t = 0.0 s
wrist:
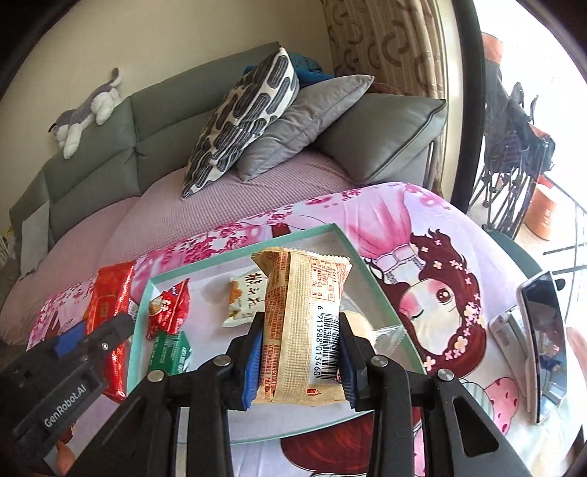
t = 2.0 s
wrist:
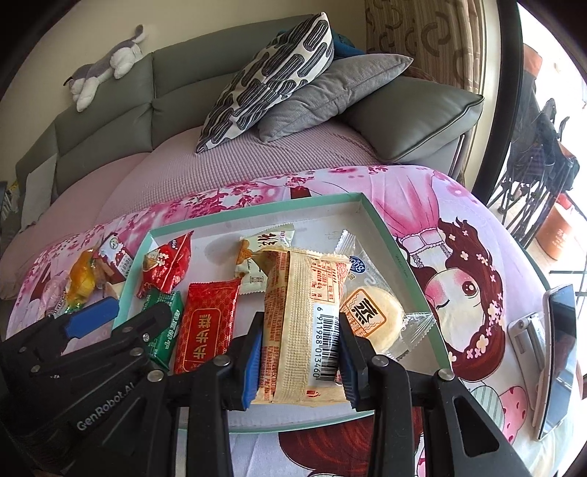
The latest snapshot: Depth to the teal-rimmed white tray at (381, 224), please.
0.231 m

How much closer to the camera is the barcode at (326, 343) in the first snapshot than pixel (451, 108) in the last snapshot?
0.210 m

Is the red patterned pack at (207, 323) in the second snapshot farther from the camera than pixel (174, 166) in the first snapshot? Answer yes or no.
no

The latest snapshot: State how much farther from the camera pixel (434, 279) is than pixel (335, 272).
0.085 m

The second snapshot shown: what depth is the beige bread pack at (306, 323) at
0.099 m

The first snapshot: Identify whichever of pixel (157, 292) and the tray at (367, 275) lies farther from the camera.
pixel (157, 292)

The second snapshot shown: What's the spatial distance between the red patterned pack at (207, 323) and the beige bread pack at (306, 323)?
0.121 m

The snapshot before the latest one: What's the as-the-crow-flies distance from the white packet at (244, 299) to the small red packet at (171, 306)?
0.088 m

